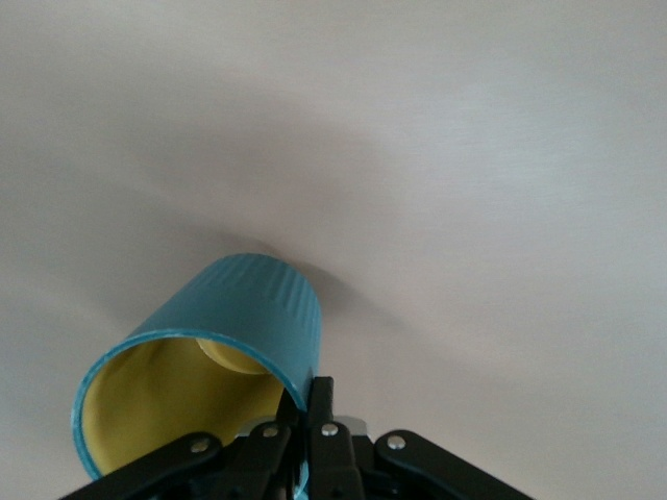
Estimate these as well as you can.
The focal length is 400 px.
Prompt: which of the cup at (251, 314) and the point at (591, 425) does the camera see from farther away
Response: The point at (591, 425).

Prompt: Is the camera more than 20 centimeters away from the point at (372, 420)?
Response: Yes.

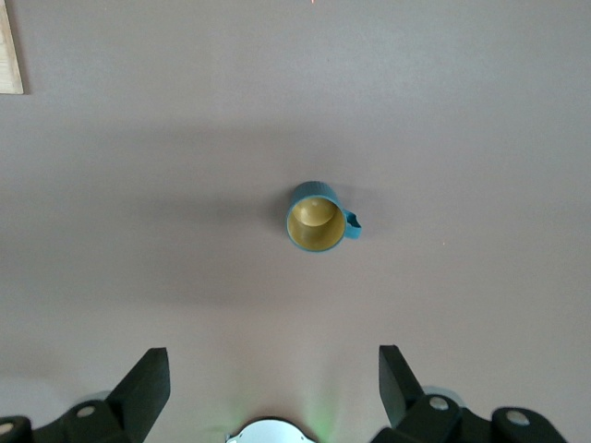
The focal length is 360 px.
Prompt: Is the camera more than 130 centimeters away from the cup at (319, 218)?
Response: No.

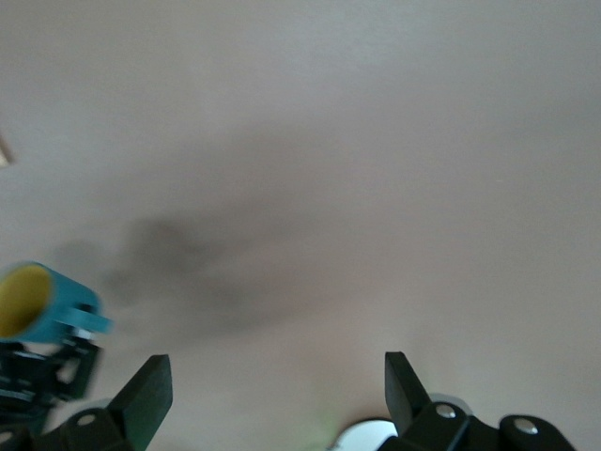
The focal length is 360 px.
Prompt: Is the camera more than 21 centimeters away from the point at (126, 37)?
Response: Yes.

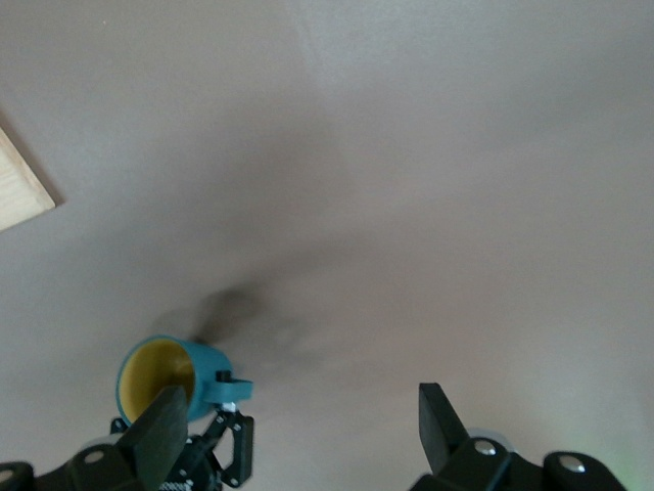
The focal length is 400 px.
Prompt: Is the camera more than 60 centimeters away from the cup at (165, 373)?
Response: No.

